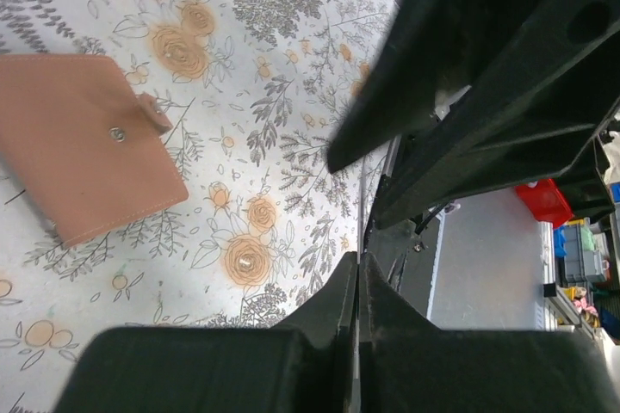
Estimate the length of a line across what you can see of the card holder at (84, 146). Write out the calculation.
Actual span ≈ 10.4 cm
Edge pixels: (49, 54), (119, 225)
Apparent span = √((119 - 49)² + (225 - 54)²) = 185 px
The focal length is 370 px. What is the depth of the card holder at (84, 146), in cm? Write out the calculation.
Distance = focal length · actual span / apparent span = 370 · 10.4 / 185 = 20.8 cm
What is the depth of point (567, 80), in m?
0.119
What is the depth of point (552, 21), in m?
0.093
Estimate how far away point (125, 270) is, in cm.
22.7
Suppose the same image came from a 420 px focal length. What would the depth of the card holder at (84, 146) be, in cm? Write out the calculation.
Distance = focal length · actual span / apparent span = 420 · 10.4 / 185 = 23.6 cm
